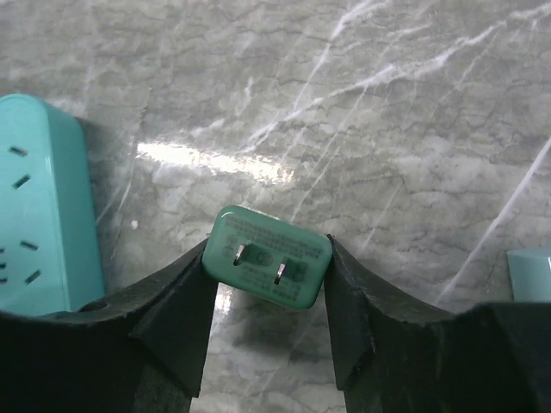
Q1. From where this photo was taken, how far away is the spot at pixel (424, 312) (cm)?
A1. 7.2 centimeters

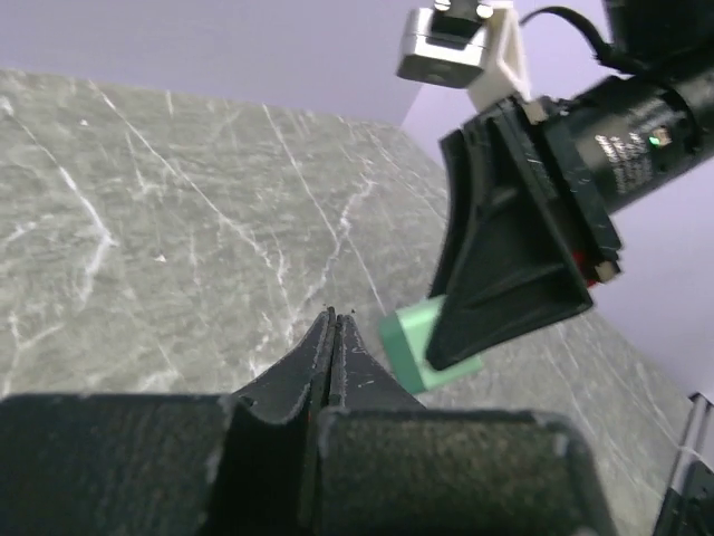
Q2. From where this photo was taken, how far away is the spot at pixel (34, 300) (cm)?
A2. 28.3 centimeters

